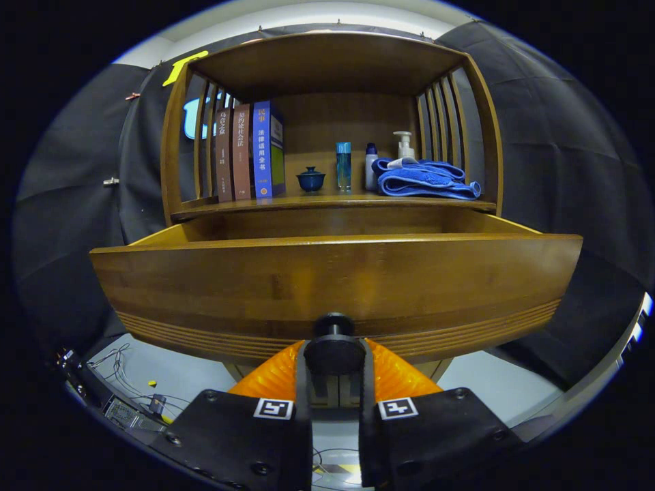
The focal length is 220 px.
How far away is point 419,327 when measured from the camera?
0.141 metres

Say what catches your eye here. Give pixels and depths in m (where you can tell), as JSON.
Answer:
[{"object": "tall slim blue bottle", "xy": [343, 165], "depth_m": 0.509}, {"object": "pale floor", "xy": [168, 376]}, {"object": "cabinet", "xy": [332, 61]}, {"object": "white pump bottle", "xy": [404, 144], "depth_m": 0.494}, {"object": "blue cap", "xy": [370, 149], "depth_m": 0.496}, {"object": "dark round knob", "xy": [333, 344]}]

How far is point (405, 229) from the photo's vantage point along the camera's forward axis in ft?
1.269

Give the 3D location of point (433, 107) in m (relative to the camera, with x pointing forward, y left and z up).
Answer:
(0.427, -0.271, 0.423)

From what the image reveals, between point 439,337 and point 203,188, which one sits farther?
point 203,188

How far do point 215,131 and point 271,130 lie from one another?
13.5 centimetres

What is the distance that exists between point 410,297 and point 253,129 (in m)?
0.485

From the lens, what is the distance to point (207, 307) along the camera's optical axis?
14.2 cm

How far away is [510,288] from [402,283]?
10.0cm

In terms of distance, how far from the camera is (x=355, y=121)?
55.0 centimetres

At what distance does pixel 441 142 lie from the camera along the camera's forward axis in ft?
1.422

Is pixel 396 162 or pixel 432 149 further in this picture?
pixel 432 149

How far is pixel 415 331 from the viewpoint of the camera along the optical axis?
0.464 feet

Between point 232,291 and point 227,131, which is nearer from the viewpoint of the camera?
point 232,291

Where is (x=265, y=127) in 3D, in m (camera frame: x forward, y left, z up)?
(0.412, 0.139, 0.298)

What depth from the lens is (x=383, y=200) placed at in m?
0.286

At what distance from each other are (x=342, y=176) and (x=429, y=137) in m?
0.307

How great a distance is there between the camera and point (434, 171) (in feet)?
1.076
